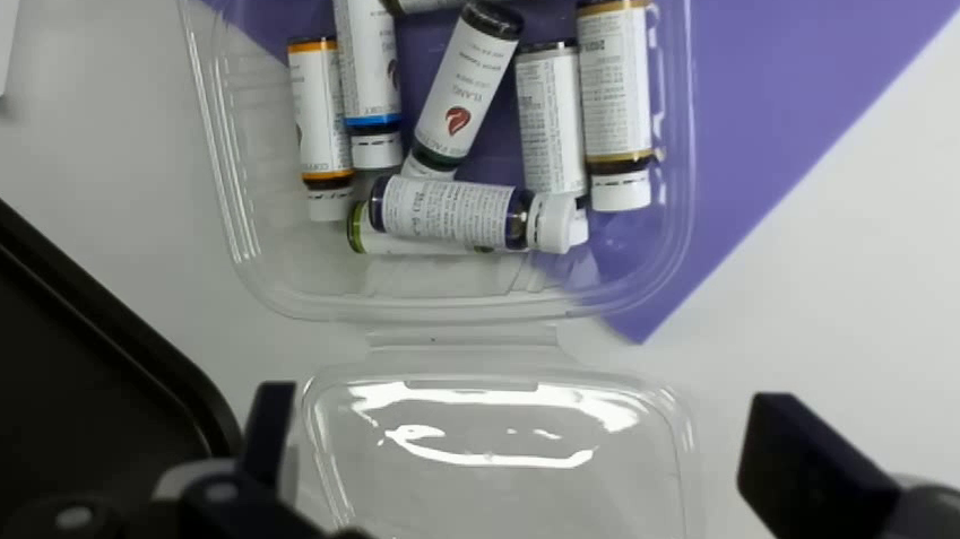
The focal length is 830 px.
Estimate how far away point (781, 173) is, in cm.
31.3
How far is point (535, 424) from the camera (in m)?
0.383
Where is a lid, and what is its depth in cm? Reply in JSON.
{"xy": [503, 460], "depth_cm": 39.5}
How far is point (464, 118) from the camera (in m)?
0.322
